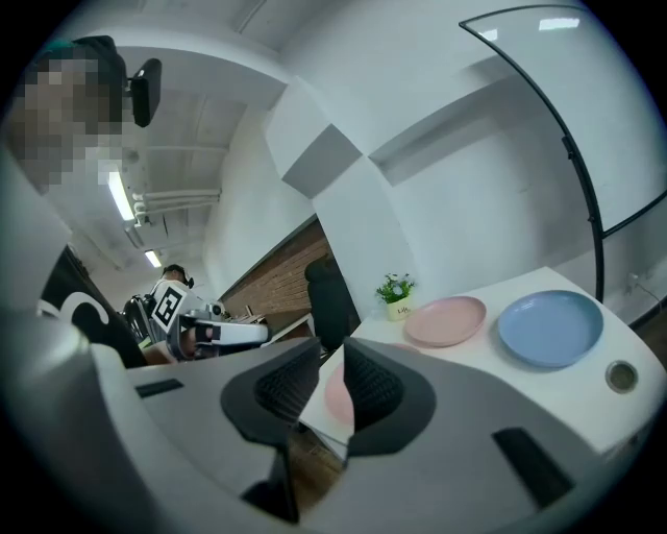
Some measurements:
Between point (241, 347) and point (393, 212), what's closest to the camera?
Point (241, 347).
is point (301, 257) behind point (427, 287) depth-wise
(yes/no)
Yes.
In this picture, how far from the camera is point (422, 156)?
Approx. 64.4 centimeters.
What's the as-the-crow-flies distance from point (393, 212) to point (422, 156)?
Approx. 36.8 centimeters.
Point (197, 262) or point (364, 299): which one is nearer the camera?
Point (364, 299).
What is the Euclidean distance between point (427, 287) and point (197, 262)?
Approx. 639.6 centimeters.
If I drew a straight line from point (301, 257) to point (241, 347), how long would it be?
Approx. 124.5 centimeters.
